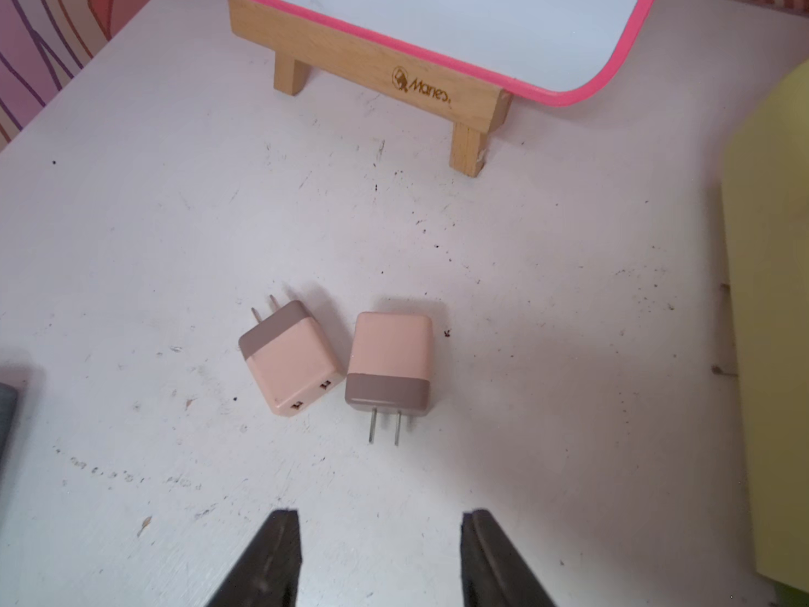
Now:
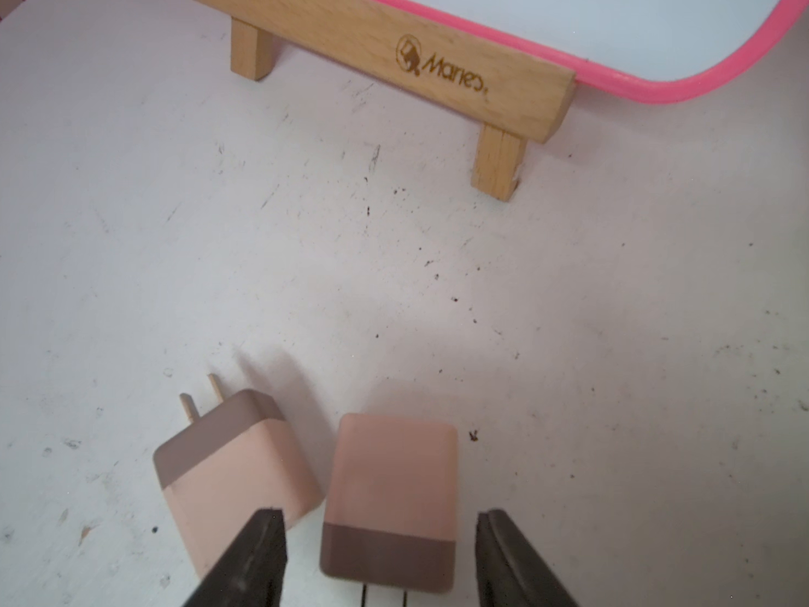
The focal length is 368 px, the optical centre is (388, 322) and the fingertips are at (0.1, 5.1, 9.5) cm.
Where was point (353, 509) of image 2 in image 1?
[366, 364]
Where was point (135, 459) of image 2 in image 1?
[219, 356]
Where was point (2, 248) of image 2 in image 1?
[113, 222]
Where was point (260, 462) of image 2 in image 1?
[307, 340]
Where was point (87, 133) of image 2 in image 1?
[168, 138]
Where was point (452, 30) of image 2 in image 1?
[427, 63]
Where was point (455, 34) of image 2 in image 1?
[428, 65]
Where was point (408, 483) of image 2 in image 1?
[400, 349]
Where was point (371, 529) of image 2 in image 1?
[377, 374]
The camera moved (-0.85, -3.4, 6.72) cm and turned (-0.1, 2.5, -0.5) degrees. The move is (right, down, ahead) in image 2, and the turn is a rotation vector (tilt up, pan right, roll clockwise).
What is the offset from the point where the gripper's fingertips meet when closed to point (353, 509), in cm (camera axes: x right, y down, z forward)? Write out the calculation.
Same point in image 1: (366, 364)
Lens distortion: small
Without the rotation = (366, 364) rotated by (0.1, -2.5, 0.5) degrees = (349, 363)
Disparity in y = 363 − 509 = -146 px
Pixels from centre = 363 − 322 = 41 px
Depth = (focal length × move down − pixels from centre × move ahead) / disparity = (368 × (-3.4) − 41 × 6.72) / (-146) = (-1251.2 − 275.52) / (-146) = -1526.72 / (-146) = 10.5 cm
Right of the camera ≈ -1.0 cm
Down from the camera ≈ 5.0 cm
From the fingertips = (right, down, depth) − fingertips = (-1.0, 5.0, 10.5) − (0.1, 5.1, 9.5) = (-1.1, -0.1, 1.0) cm
Between the fingers? maybe
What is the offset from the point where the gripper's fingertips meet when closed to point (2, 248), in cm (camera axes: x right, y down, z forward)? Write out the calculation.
Same point in image 1: (113, 222)
Lens distortion: small
Without the rotation = (113, 222) rotated by (0.1, -2.5, 0.5) degrees = (88, 215)
Disparity in x = 88 − 2 = 86 px
Pixels from centre = 88 − 388 = -300 px
Depth = (focal length × move right − pixels from centre × move ahead) / disparity = (368 × (-0.85) − (-300) × 6.72) / 86 = (-312.8 − (-2016)) / 86 = 1703.2 / 86 = 19.8 cm
Right of the camera ≈ -20.8 cm
Down from the camera ≈ -3.8 cm
From the fingertips = (right, down, depth) − fingertips = (-20.8, -3.8, 19.8) − (0.1, 5.1, 9.5) = (-20.9, -8.9, 10.3) cm
Between the fingers? no
